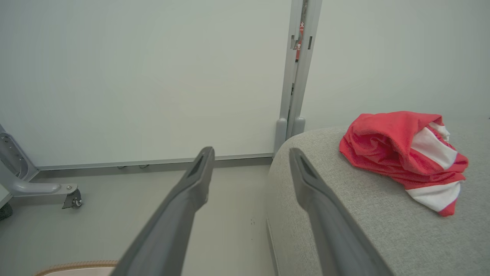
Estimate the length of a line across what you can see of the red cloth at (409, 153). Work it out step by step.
True size: about 10.3 cm
Endpoints: (395, 180), (432, 114)
Size in the image = sqrt((432 - 395)^2 + (180 - 114)^2) = 76 px
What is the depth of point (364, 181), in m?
0.27
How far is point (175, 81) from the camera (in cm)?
58.0
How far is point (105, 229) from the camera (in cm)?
58.7
